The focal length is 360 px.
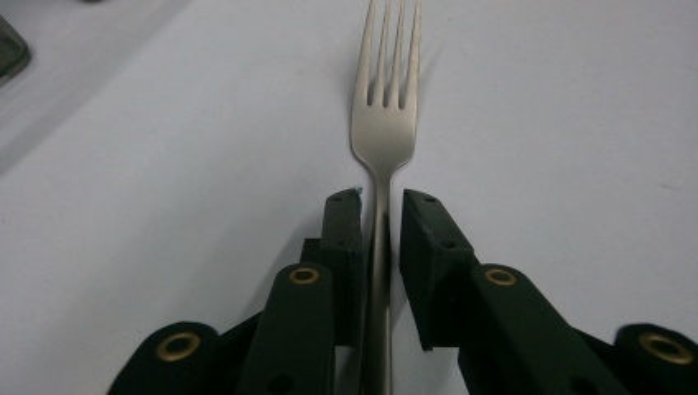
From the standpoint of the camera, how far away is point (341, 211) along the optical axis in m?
0.087

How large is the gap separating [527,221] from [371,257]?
0.058 m

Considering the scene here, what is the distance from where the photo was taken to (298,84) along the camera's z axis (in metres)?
0.138

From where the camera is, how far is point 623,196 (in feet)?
0.401

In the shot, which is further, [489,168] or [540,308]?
[489,168]

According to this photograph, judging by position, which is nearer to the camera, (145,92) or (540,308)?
(540,308)

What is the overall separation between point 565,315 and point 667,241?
0.154 feet

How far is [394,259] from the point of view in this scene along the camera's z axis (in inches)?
3.73

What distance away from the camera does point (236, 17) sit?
15.3 cm

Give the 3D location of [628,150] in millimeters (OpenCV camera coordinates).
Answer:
(104, -17, 131)

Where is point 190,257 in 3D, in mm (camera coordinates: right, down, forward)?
(-48, 18, 108)

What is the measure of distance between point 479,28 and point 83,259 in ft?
0.568

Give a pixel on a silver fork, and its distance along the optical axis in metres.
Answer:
(384, 124), 0.126 metres

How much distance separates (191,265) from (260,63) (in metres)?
0.083

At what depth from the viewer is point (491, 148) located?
0.128 metres

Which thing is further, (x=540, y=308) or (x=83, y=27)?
(x=83, y=27)

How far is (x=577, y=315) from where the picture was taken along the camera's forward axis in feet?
0.342

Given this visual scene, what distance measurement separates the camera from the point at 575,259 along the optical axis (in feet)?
0.366
